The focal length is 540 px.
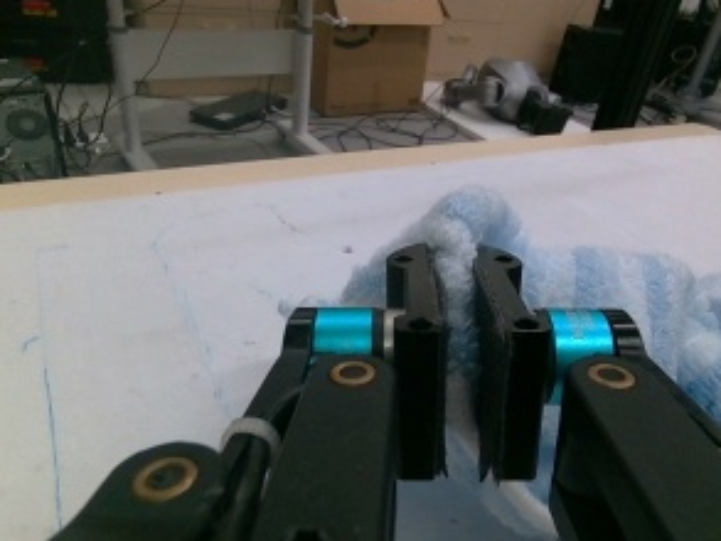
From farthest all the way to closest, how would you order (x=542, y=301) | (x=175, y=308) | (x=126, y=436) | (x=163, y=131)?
(x=163, y=131)
(x=175, y=308)
(x=126, y=436)
(x=542, y=301)

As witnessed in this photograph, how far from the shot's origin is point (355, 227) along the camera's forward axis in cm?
31.8

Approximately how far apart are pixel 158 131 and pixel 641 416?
7.051ft

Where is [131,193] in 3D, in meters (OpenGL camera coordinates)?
(-0.134, 0.046, -0.325)

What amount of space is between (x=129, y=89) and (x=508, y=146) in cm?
145.7

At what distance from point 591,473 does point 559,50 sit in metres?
3.302

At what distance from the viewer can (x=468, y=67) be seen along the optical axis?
2.724 meters

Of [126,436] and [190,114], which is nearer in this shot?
[126,436]

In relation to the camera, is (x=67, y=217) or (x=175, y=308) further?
(x=67, y=217)

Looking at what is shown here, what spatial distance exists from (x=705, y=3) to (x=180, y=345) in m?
3.718

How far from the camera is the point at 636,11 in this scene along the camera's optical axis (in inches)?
51.02

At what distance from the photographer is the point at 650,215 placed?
14.85 inches

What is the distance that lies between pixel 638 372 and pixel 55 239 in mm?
283

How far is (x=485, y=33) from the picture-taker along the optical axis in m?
2.772

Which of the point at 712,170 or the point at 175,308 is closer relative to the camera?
the point at 175,308

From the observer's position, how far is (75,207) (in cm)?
30.6

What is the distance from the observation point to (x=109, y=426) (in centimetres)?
18.7

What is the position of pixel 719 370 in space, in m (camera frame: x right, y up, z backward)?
(0.096, -0.027, -0.136)

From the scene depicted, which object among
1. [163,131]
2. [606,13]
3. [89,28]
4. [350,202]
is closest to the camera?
[350,202]

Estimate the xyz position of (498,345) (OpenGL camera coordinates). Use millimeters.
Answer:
(22, -12, -83)

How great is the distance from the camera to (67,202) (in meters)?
0.309

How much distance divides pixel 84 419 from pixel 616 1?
3.568 metres

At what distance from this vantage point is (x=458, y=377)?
3.74 inches
